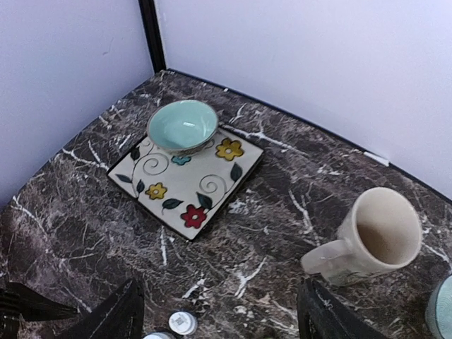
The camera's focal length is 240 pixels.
Do we move right or left to line up with the white cap at 182,323? left
The white cap at 182,323 relative to the end effector axis, up/down, as seen from the wrist camera? down 6.7 inches
Project the fingertip-to-white cap at 182,323 vector onto the approach axis: how long is it? around 3.0 inches
